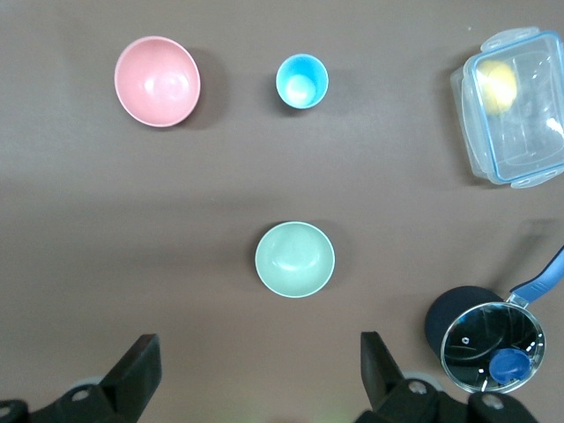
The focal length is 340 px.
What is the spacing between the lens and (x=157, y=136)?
23.41 inches

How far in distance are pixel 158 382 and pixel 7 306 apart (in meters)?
0.719

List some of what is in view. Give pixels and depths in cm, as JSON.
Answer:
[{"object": "pot", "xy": [480, 339], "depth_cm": 58.0}]

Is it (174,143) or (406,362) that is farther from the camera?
(406,362)

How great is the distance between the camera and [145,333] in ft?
2.195

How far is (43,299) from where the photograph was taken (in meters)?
0.660

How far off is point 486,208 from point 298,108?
379mm

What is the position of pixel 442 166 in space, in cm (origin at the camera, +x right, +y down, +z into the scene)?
(27.7, -8.2, 59.4)

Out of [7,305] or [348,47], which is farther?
[7,305]

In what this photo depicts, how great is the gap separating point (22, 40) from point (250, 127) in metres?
0.407

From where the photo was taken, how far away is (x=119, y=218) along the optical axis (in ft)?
2.054

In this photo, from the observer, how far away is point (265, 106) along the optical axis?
1.906ft

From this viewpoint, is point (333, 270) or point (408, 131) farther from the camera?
point (333, 270)

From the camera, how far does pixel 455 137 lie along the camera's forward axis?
583 mm

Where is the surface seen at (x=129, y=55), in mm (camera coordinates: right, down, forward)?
(-248, -252, 541)

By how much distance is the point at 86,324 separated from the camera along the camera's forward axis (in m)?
0.669

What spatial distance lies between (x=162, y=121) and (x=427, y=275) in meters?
0.547

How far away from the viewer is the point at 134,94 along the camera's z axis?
1.852 feet
